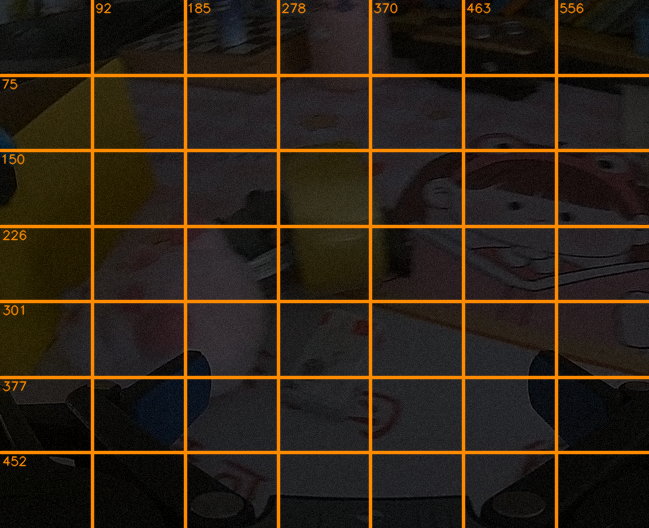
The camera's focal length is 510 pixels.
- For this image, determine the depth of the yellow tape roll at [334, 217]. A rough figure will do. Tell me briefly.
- I'd estimate 0.25 m.
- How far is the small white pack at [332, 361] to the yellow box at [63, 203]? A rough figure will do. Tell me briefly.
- Close to 0.21 m.
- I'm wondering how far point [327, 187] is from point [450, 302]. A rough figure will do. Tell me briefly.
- My estimate is 0.10 m.
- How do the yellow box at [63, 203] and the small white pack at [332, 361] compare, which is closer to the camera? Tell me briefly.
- It looks like the small white pack is nearer.
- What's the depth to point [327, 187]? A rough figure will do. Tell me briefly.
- Point [327, 187] sits about 0.25 m away.
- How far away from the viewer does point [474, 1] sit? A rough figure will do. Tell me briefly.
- It's about 0.57 m away.
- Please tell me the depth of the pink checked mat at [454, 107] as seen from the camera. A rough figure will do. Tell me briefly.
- That's 0.47 m.
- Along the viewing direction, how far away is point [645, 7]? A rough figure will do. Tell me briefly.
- 0.45 m.
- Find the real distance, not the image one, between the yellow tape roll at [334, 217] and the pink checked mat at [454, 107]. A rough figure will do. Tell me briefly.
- 0.28 m
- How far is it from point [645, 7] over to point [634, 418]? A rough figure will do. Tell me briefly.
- About 0.59 m, straight-line.
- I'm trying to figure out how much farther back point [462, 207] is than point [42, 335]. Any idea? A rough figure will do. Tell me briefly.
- My estimate is 0.06 m.
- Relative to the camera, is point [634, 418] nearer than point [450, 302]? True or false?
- true
